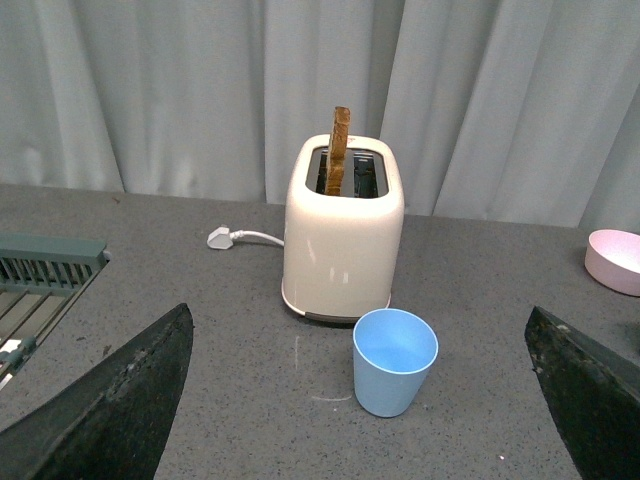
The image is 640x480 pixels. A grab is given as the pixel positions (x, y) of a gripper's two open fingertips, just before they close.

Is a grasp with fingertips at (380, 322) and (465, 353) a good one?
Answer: No

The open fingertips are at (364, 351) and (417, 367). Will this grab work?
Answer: No

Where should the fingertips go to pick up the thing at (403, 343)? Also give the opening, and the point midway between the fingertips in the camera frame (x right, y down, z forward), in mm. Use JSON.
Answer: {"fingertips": [[344, 346], [438, 372]], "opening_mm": 90, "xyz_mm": [67, 108, 379]}

